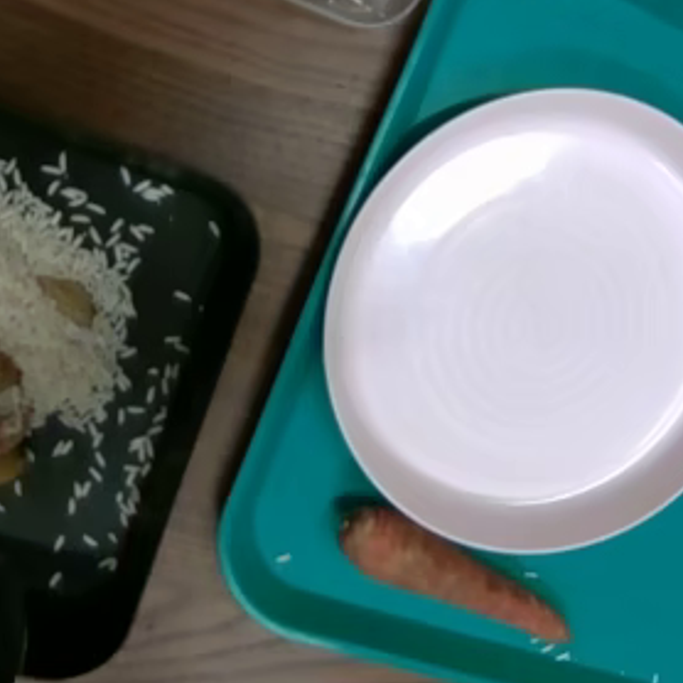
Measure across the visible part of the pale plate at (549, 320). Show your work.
Real size ≈ 19.0 cm
Edge pixels: (546, 92), (546, 551)
Size in the image = 551 - 92 = 459 px
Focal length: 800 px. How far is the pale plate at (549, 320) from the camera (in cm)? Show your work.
Distance = focal length × real size / size in the image = 800 × 19.0 / 459 = 33.1 cm
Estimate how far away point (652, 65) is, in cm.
32.0
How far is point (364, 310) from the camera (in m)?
0.310
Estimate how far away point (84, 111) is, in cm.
28.2
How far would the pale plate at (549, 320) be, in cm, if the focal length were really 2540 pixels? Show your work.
Distance = focal length × real size / size in the image = 2540 × 19.0 / 459 = 105.1 cm
